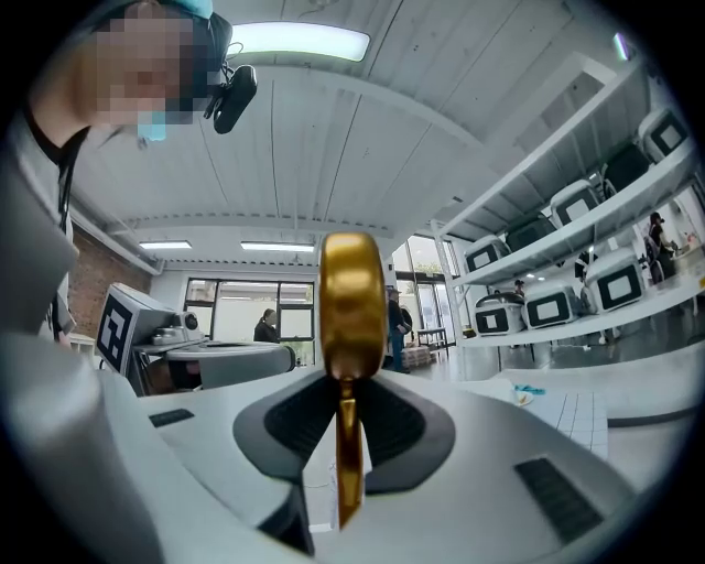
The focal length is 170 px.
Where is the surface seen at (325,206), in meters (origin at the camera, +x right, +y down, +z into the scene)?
(-0.363, -1.050, 2.185)

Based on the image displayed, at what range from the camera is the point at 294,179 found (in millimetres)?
1684

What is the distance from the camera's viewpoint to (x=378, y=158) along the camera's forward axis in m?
1.520

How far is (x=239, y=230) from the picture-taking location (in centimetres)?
241.7

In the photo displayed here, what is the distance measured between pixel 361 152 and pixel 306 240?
1860mm

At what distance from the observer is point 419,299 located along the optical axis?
4.563m

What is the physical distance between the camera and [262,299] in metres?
3.754

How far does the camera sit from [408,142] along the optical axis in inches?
52.73

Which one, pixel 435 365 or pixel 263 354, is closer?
pixel 263 354

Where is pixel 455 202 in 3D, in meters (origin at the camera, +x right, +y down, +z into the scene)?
(2.851, -2.194, 3.886)

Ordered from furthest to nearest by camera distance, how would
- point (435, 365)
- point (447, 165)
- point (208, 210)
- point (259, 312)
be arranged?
point (259, 312) > point (435, 365) > point (208, 210) > point (447, 165)

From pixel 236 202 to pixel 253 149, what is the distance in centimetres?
86.5

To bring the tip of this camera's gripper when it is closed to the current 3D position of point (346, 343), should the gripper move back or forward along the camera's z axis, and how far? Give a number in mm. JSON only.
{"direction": "back", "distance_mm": 33}

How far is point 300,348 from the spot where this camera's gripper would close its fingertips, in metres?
4.071

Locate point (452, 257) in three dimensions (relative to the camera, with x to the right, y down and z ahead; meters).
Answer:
(3.615, -0.890, 5.428)

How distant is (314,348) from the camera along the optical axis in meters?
3.748

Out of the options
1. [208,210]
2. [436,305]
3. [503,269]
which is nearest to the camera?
[503,269]

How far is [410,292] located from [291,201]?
12.668 ft

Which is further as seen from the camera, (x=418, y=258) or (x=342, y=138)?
(x=418, y=258)

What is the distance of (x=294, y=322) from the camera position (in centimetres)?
384.3

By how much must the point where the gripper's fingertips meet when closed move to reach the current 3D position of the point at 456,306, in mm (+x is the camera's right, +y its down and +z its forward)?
(728, 118, 921)

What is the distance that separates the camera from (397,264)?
188.28 inches

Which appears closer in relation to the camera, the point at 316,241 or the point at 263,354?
the point at 263,354

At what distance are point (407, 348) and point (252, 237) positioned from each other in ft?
12.007

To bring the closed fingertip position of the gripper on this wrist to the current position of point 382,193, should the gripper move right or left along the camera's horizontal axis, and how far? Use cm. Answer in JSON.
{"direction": "right", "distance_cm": 41.7}

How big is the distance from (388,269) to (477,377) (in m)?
3.228

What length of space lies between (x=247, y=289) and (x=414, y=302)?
4.467 metres
